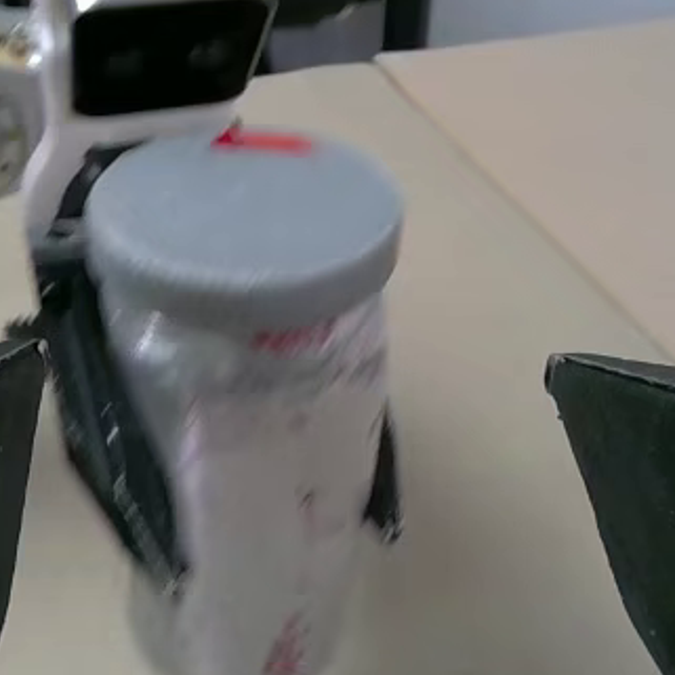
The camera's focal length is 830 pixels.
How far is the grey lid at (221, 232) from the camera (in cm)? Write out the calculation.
True size ≈ 4.8 cm
Endpoints: (86, 230), (397, 236)
Size in pixels = √((397 - 86)² + (236 - 230)²) = 311 px
Depth = focal length · true size / size in pixels = 830 · 4.8 / 311 = 12.8 cm
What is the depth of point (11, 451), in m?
0.089
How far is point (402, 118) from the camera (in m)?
0.617
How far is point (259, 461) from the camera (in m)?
0.132
